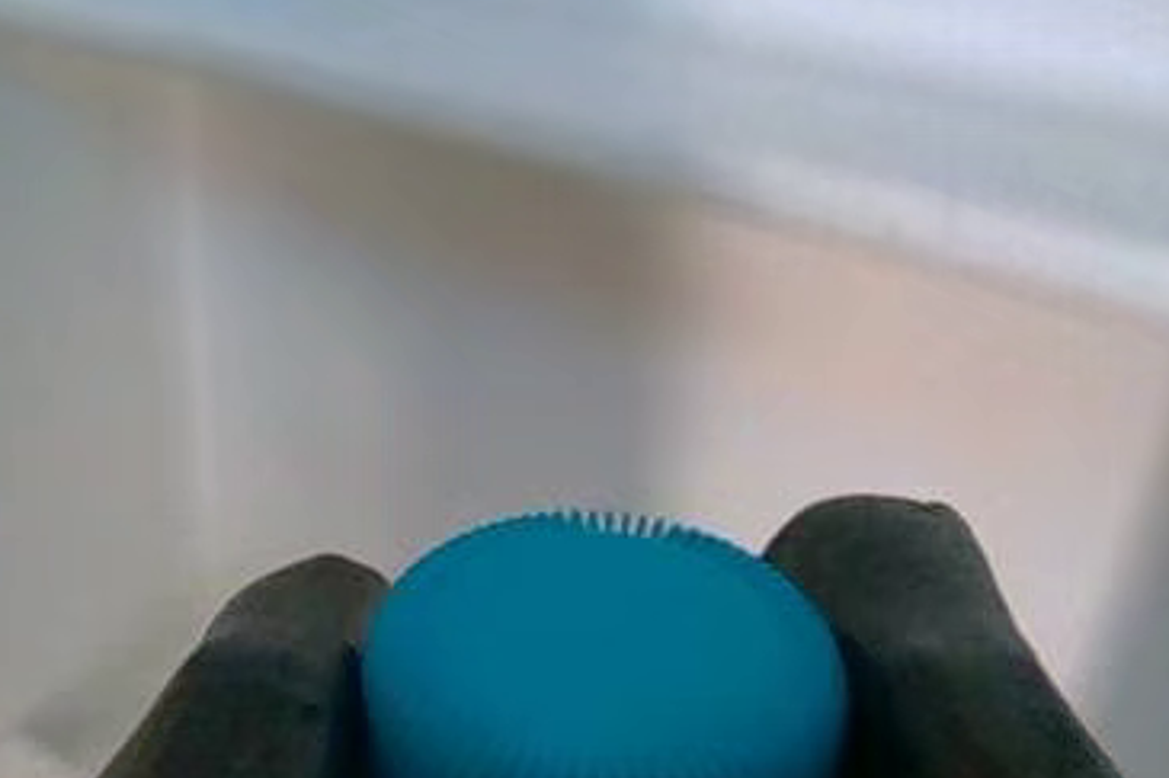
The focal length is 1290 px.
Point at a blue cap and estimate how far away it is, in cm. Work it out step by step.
Pixel: (606, 696)
Endpoints: (373, 750), (837, 750)
Span in pixels = 837 - 373 = 464 px
Actual span: about 2.7 cm
Depth = focal length * actual span / span in pixels = 1290 * 2.7 / 464 = 7.5 cm
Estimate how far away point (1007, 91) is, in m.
0.198
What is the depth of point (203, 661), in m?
0.077
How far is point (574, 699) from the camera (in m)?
0.074
